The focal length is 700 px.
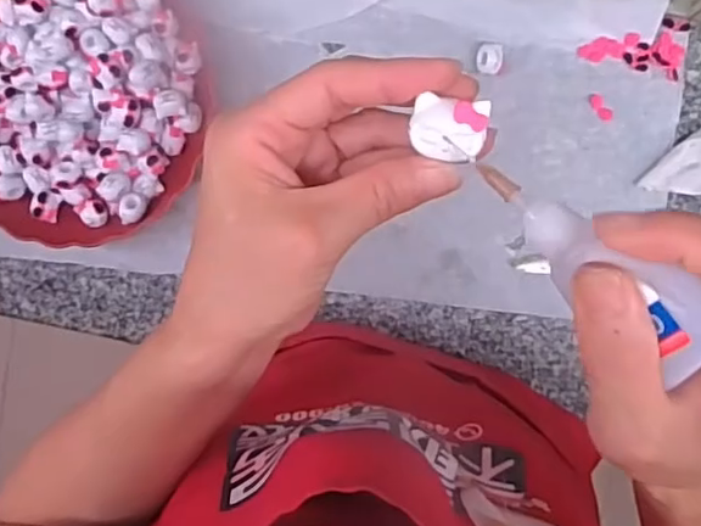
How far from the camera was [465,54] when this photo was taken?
0.592m

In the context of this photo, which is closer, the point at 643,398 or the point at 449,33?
the point at 643,398

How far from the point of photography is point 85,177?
605 millimetres

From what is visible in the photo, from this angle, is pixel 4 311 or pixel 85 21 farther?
pixel 4 311

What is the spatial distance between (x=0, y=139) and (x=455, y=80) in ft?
1.664

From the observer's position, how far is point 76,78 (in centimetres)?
57.1

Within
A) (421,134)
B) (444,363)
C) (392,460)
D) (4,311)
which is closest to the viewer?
(421,134)

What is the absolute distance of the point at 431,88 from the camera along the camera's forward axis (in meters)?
0.236

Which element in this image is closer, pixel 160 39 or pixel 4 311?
pixel 160 39

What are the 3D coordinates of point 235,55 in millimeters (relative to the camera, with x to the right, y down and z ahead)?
(-97, -176, 594)

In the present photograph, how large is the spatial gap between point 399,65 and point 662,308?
11.2cm

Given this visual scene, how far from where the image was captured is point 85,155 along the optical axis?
0.588m

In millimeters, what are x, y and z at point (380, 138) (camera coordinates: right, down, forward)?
(11, -47, 263)

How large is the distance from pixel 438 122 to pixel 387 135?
0.033 metres

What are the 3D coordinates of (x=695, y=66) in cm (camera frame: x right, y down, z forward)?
(28.6, -16.3, 58.3)

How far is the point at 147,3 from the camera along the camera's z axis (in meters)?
0.568

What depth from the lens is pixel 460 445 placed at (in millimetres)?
371

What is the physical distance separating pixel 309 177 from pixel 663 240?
0.126 m

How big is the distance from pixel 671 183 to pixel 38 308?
56.8 centimetres

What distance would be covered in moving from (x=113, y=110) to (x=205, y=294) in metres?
0.373

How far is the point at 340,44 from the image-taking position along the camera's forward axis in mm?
601

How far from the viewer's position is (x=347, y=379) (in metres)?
0.443

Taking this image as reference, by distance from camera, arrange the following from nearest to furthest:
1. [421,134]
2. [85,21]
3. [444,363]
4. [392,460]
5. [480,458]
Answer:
[421,134] < [392,460] < [480,458] < [444,363] < [85,21]
